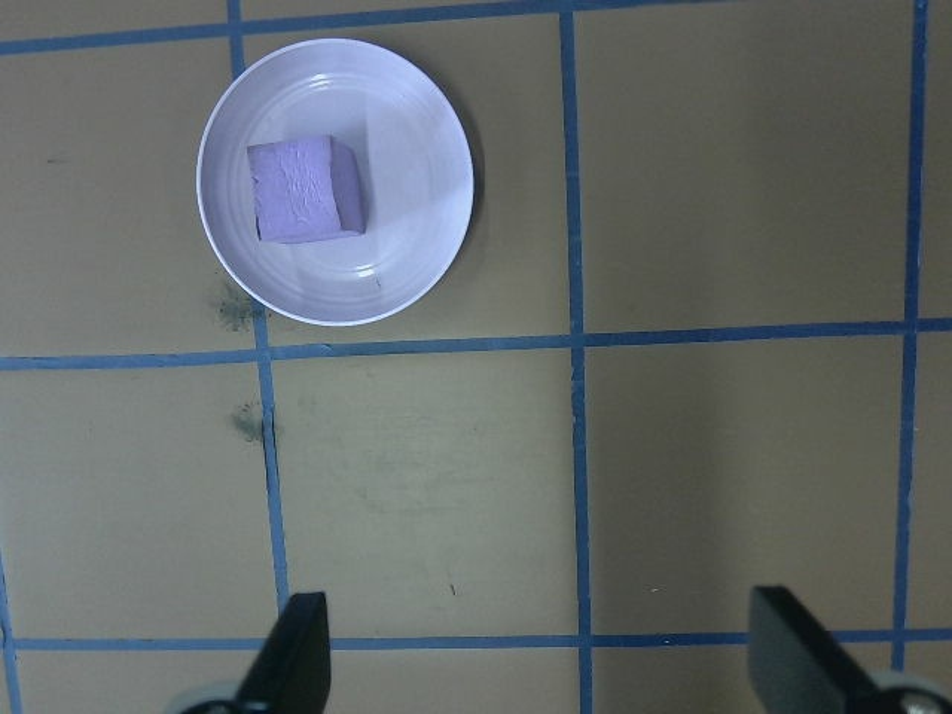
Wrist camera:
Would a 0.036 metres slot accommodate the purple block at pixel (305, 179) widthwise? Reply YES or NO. NO
